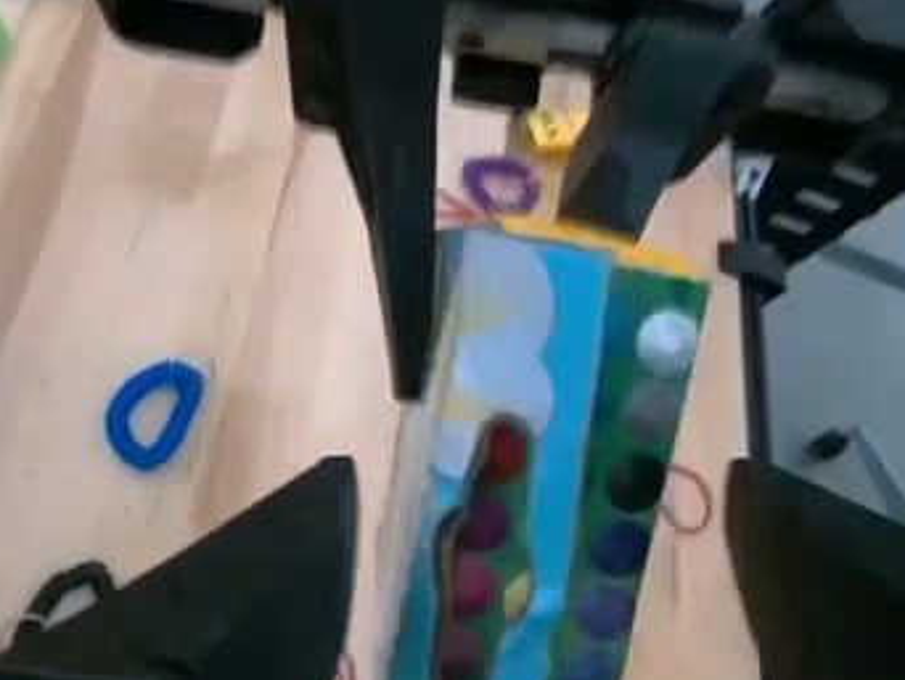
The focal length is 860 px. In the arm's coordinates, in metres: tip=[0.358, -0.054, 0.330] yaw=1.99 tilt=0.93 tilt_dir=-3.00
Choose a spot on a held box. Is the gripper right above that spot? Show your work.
Held box: pixel (527, 530)
Spot straight below the gripper: (549, 504)
Offset right in the image ~ -0.006 m
Offset up in the image ~ -0.006 m
Image right, in the arm's axes = (cos(yaw), sin(yaw)) = (cos(1.99), sin(1.99)) = (-0.407, 0.913)
Image up, in the arm's axes = (-sin(yaw), cos(yaw)) = (-0.913, -0.407)
Move = offset right * image right + offset up * image up = -0.006 * (-0.407, 0.913) + (-0.006) * (-0.913, -0.407) = (0.008, -0.003) m
Goal = tip + move = (0.358, -0.054) + (0.008, -0.003) = (0.366, -0.057) m
Distance to move = sqrt(0.008**2 + (-0.003)**2) = 0.009 m
Lined up (within 0.02 m)? 0.009 < 0.02, so yes
